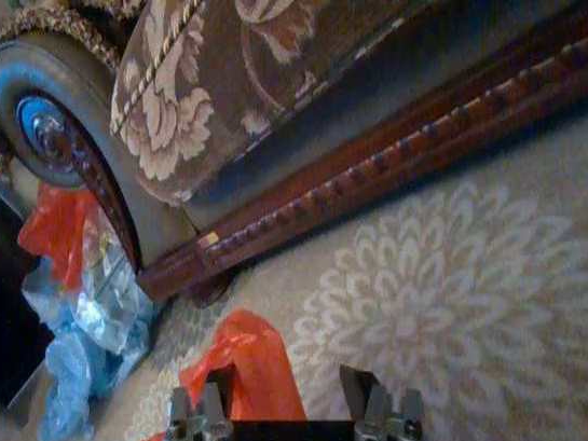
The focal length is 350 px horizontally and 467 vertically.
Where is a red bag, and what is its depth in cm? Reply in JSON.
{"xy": [51, 232], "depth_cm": 102.1}
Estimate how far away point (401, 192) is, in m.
0.675
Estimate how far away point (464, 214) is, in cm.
55.5
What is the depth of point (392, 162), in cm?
54.4
